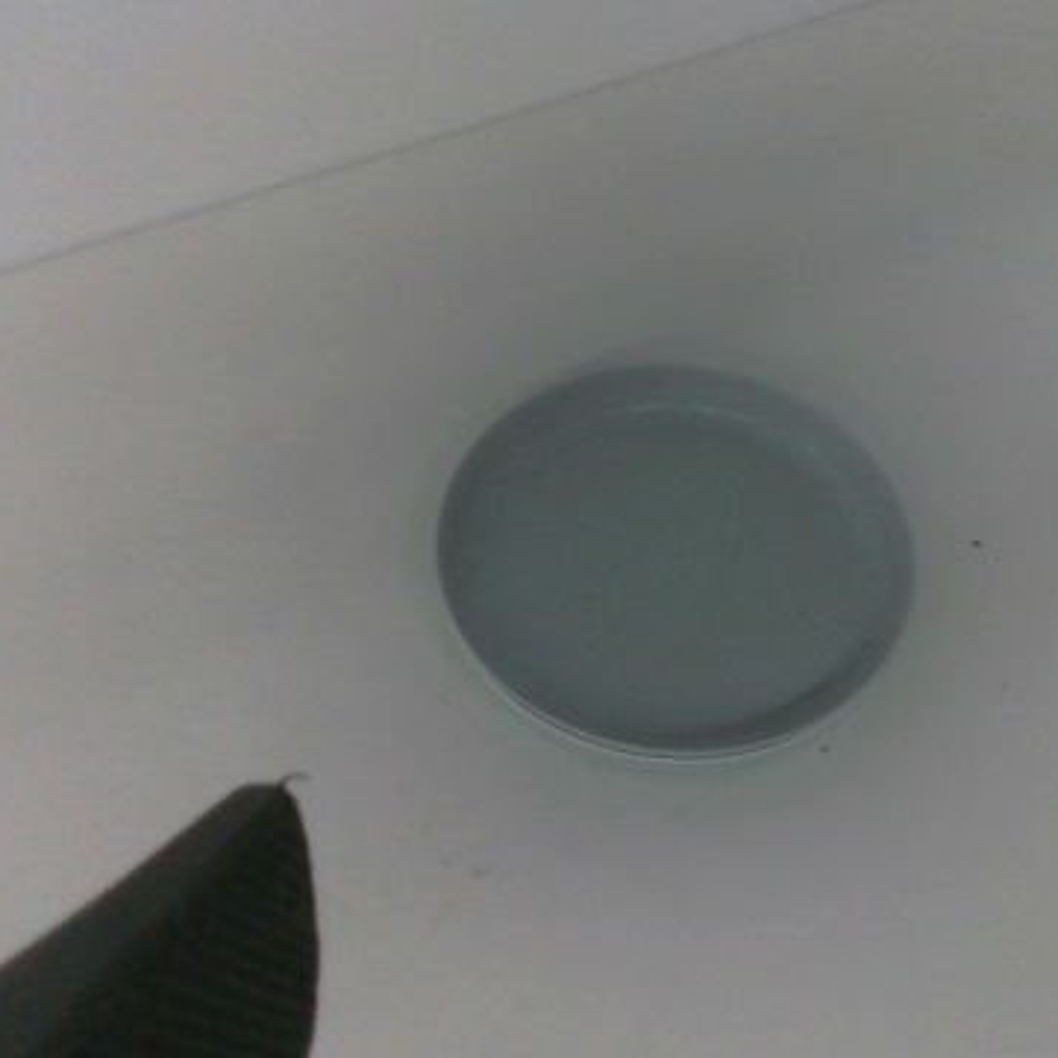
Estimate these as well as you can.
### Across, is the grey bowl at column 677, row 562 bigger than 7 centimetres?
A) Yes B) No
A) Yes

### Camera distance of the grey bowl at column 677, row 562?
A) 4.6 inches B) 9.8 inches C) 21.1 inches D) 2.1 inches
C) 21.1 inches

